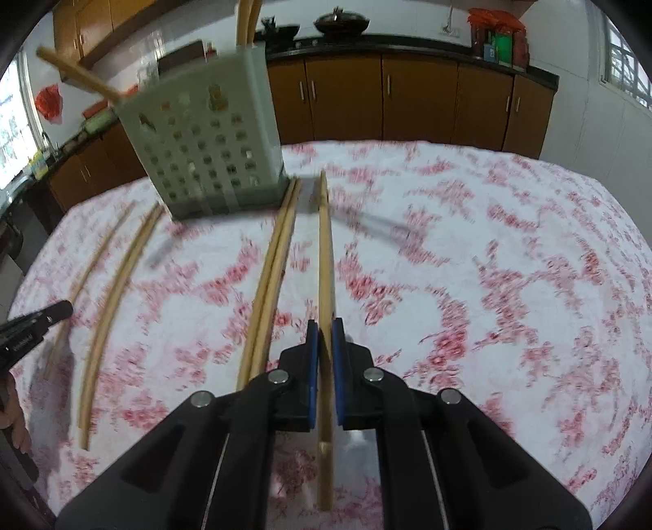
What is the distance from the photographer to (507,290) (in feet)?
0.47

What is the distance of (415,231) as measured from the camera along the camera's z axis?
7.47 inches

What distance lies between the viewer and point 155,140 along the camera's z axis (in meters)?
0.16

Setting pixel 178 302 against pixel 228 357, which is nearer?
pixel 228 357

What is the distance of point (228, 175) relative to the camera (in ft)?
0.65

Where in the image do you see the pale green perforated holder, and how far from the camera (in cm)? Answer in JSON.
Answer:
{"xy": [204, 151], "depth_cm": 17.6}

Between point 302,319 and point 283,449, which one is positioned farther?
point 302,319

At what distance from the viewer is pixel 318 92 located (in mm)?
1068

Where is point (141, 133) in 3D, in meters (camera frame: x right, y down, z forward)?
(-0.159, -0.115, 0.151)

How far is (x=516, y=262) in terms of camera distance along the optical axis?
0.521 feet

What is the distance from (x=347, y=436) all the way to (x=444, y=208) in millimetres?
200

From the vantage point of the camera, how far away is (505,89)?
87.2 cm

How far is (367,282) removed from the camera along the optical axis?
0.16 meters

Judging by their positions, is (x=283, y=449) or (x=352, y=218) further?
(x=352, y=218)

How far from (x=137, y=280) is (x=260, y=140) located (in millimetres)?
166

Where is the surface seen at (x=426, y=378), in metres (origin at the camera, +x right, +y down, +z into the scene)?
(0.055, 0.060, 0.116)

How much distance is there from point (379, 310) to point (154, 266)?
197 mm

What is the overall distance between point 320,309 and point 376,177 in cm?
16.5
